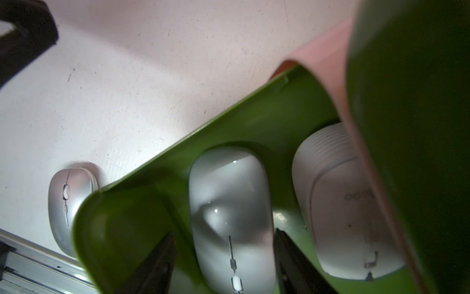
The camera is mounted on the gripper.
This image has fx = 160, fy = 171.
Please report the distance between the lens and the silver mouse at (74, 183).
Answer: around 0.191 m
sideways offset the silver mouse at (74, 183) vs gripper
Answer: left 0.178 m
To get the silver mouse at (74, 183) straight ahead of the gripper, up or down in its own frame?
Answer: down
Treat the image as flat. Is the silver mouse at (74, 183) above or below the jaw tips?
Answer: above
